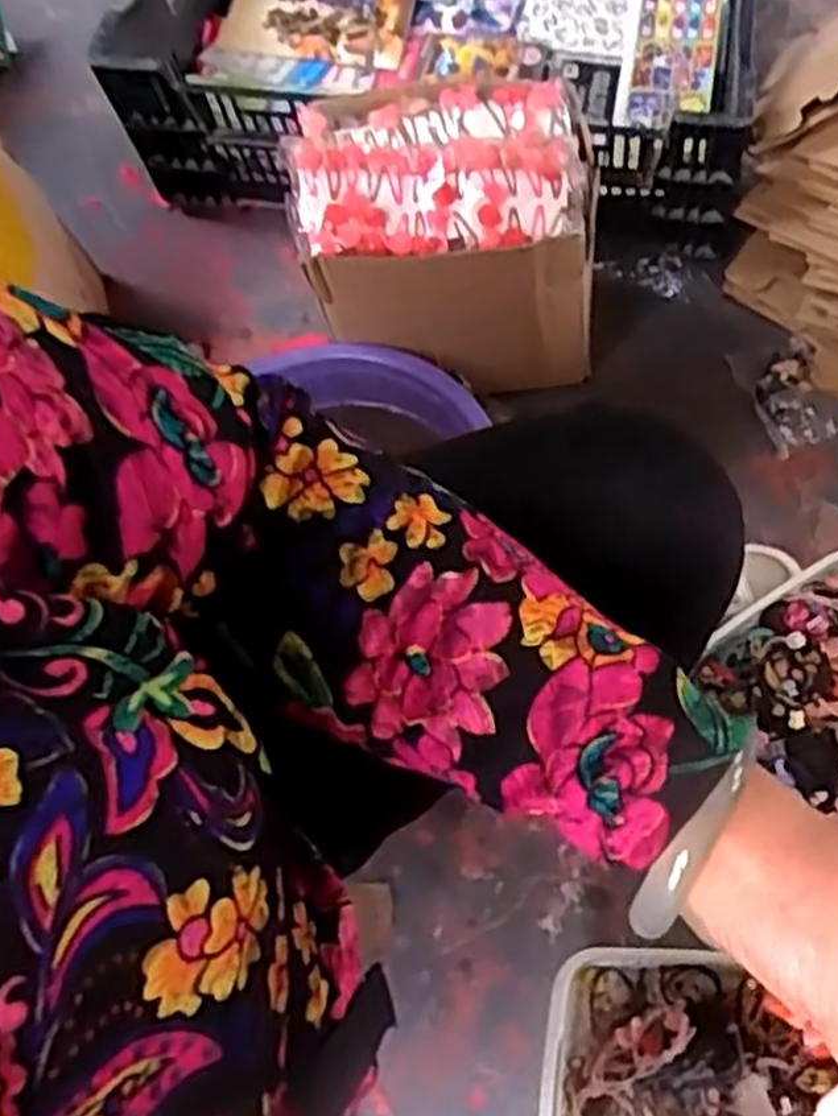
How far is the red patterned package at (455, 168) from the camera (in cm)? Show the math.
Edges: (291, 181), (589, 157)
Real span ≈ 23.7 cm
Apparent span = sqrt((589 - 291)^2 + (181 - 157)^2) = 299 px
Focal length ≈ 950 px
Depth = focal length * real span / apparent span = 950 * 23.7 / 299 = 75.3 cm
